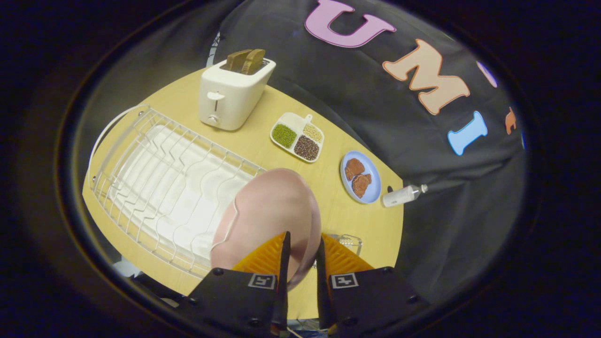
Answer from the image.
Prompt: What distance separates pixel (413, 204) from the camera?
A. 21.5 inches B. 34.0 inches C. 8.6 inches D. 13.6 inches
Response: B

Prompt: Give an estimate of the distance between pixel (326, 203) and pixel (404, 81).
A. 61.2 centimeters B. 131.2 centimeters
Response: A

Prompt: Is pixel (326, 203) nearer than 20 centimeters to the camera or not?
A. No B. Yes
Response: A

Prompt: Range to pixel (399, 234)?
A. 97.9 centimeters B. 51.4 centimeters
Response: B

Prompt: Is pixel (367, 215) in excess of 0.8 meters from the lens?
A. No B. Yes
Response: A

